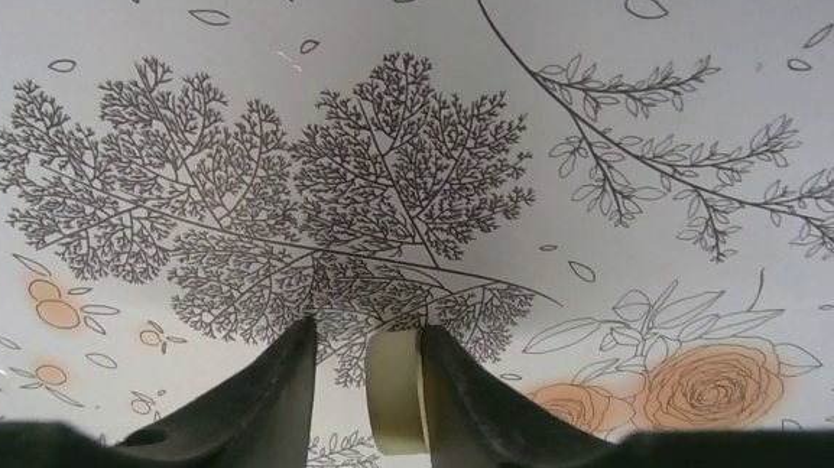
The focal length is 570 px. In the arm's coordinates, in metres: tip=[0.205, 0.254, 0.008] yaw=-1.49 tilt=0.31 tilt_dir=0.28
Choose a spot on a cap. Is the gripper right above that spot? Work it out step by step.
Cap: pixel (398, 396)
Going straight down, the gripper lands at: (367, 333)
Gap right in the image ≈ 0.009 m
Gap up in the image ≈ -0.004 m
Image right, in the arm's axes = (cos(yaw), sin(yaw)) = (cos(-1.49), sin(-1.49)) = (0.081, -0.997)
Image up, in the arm's axes = (-sin(yaw), cos(yaw)) = (0.997, 0.081)
Move = gap right * image right + gap up * image up = 0.009 * (0.081, -0.997) + (-0.004) * (0.997, 0.081) = (-0.003, -0.009) m
New position = tip + move = (0.205, 0.254) + (-0.003, -0.009) = (0.202, 0.245) m
Distance to move = sqrt((-0.003)^2 + (-0.009)^2) = 0.009 m
Lined up (within 0.02 m)? 0.009 < 0.02, so yes
